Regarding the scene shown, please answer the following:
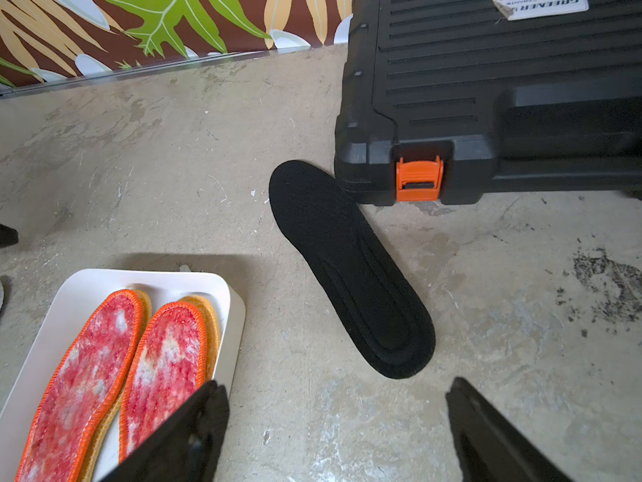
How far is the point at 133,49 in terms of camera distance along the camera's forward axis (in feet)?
1.572

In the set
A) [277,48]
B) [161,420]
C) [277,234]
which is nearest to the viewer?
[161,420]

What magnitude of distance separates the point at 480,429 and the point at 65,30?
2.305 ft

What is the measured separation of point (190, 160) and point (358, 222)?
0.799 ft

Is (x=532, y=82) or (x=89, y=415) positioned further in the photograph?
(x=89, y=415)

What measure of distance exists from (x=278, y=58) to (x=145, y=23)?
0.715 ft

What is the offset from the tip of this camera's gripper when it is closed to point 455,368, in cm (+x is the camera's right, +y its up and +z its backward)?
(10.1, -4.3, -11.3)

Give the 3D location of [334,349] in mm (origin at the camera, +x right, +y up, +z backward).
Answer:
(12, -88, -235)

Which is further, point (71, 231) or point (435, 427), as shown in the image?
point (71, 231)

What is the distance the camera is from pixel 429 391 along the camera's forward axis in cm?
20.7

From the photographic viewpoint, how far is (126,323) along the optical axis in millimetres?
257

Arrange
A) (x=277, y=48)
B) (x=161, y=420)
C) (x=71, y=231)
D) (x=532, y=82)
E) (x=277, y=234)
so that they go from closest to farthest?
(x=532, y=82) < (x=161, y=420) < (x=277, y=234) < (x=71, y=231) < (x=277, y=48)

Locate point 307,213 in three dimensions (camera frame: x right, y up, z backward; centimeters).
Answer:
(-1.3, 2.7, -28.6)

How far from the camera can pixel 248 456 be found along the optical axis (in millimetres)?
218

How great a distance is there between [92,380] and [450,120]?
359 mm

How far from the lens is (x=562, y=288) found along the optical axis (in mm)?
211

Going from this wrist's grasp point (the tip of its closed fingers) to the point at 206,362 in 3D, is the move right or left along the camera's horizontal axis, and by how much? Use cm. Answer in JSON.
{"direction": "left", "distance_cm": 10.3}

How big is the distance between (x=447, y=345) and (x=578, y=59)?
0.736 feet

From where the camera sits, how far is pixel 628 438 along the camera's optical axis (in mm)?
170

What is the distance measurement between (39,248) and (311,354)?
382mm

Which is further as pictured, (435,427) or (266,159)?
(266,159)

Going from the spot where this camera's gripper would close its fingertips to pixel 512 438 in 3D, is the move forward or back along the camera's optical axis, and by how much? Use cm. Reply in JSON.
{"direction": "back", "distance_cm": 3.3}

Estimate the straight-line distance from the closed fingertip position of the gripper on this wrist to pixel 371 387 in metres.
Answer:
0.141

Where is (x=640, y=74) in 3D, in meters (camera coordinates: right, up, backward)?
(0.220, 0.107, -0.175)

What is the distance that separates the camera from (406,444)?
19.8cm

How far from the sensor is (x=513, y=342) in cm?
20.5

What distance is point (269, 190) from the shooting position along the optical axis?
1.039ft
